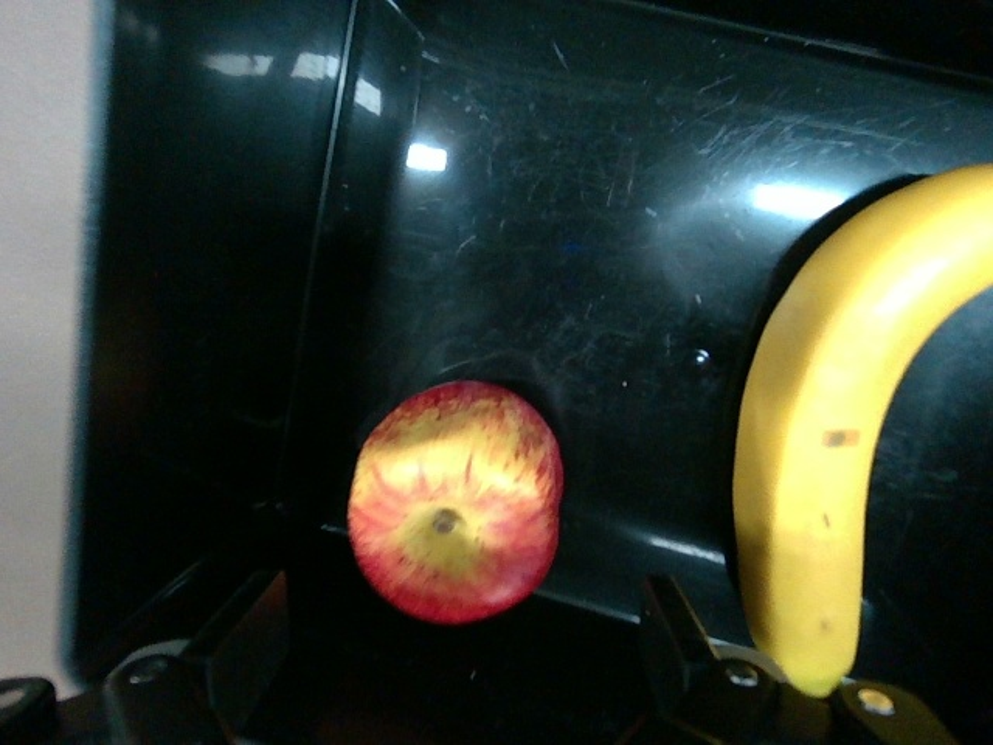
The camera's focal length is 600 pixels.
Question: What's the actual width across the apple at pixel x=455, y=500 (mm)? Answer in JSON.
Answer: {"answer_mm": 63}

